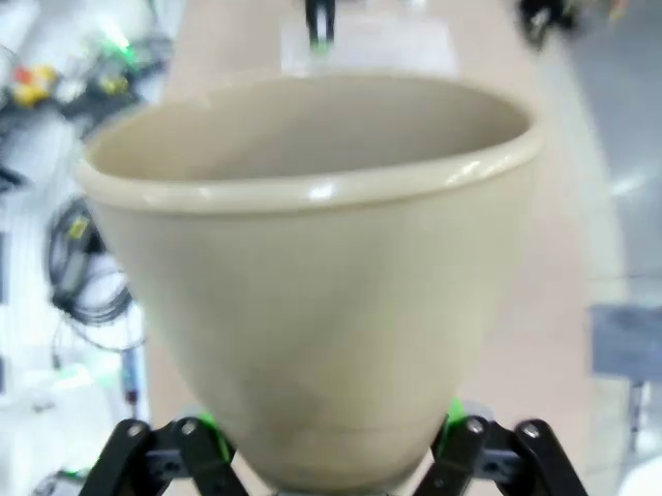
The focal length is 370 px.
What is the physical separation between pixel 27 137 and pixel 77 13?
38.6 cm

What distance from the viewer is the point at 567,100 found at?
155.0 cm

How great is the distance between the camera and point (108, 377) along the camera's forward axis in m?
0.528

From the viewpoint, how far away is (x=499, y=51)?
0.520 metres

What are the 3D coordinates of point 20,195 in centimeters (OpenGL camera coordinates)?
(-64.4, 13.4, -57.4)

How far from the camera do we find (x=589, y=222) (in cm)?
143.2

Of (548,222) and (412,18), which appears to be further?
(412,18)

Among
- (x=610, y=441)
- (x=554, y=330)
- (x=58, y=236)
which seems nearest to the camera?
(x=554, y=330)

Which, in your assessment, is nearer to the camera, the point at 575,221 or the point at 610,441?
the point at 575,221

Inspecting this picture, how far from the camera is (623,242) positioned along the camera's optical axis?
1.431 m

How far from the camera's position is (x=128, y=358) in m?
0.537

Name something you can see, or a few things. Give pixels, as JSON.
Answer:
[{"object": "cup", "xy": [310, 269]}]

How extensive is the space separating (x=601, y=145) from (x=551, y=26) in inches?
32.01

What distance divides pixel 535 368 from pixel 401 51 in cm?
49.3

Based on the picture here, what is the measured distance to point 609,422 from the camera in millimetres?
1216

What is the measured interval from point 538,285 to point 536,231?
2.91 inches

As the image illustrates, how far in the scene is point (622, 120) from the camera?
5.153 feet

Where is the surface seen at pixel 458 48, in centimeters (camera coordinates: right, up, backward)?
(20.3, 34.2, -51.4)
